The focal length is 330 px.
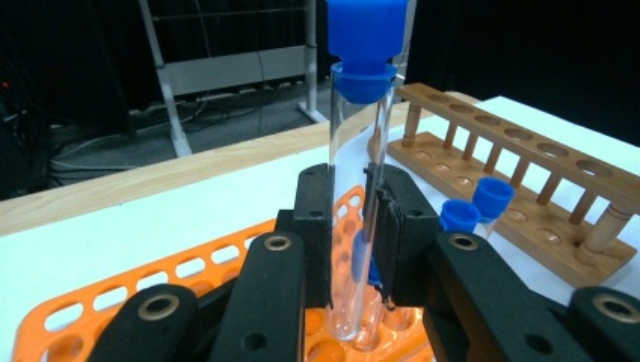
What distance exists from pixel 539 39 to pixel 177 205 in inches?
45.51

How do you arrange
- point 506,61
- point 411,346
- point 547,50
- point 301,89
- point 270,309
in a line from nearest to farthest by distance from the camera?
1. point 270,309
2. point 411,346
3. point 547,50
4. point 506,61
5. point 301,89

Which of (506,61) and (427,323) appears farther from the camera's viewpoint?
(506,61)

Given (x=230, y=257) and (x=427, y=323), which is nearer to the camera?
(x=427, y=323)

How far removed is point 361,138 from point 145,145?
1.843 metres

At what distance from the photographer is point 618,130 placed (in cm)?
87.5

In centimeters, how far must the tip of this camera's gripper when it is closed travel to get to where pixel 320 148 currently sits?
30.9

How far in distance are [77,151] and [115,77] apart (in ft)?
1.734

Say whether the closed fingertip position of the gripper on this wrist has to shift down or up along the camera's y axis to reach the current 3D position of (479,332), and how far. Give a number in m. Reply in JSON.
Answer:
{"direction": "down", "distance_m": 0.017}

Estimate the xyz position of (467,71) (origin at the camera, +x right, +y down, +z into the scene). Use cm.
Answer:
(57.3, -43.0, 127.1)

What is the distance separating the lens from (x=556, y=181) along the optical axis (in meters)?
0.294

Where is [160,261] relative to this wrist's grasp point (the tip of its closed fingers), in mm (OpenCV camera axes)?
(-111, 43, 94)

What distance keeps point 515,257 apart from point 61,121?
2017 millimetres

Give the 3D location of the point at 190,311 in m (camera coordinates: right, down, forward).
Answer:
(-0.023, 0.023, 0.057)

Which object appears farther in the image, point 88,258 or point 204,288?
point 88,258

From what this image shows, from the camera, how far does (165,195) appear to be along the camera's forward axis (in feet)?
1.116

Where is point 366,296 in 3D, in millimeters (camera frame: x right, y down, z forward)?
(13, 33, 96)

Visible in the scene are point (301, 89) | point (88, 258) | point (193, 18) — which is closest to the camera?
point (88, 258)

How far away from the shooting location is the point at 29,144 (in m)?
1.361

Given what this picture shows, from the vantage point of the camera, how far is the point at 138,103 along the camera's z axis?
1949mm

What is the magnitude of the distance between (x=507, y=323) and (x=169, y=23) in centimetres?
201.9

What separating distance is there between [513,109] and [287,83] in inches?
77.43

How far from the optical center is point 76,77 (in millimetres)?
1408

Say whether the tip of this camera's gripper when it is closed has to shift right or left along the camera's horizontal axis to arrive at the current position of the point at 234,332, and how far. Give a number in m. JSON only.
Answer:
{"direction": "left", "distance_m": 0.022}

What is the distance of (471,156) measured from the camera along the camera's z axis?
0.370m

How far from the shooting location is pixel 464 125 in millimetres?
301

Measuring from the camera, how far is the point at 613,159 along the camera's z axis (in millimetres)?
404
